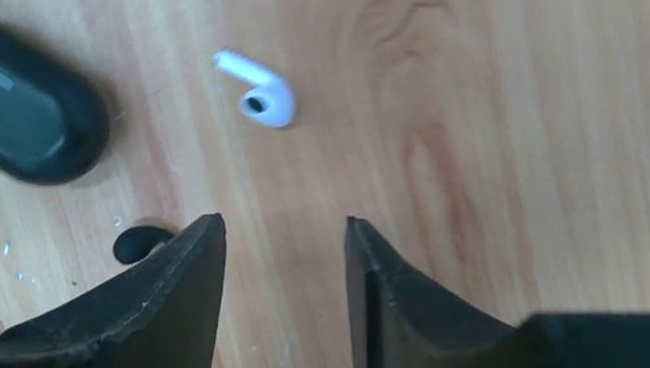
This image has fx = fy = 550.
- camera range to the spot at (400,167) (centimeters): 19.0
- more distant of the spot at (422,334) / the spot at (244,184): spot at (244,184)
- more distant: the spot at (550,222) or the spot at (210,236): spot at (550,222)
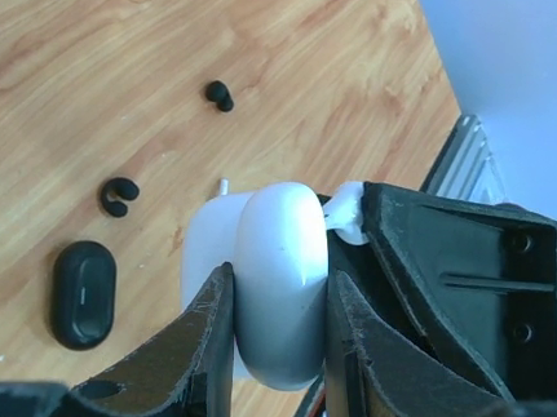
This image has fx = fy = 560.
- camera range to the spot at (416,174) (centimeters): 70.3
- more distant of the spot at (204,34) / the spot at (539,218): spot at (204,34)
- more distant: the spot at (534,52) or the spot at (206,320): spot at (534,52)
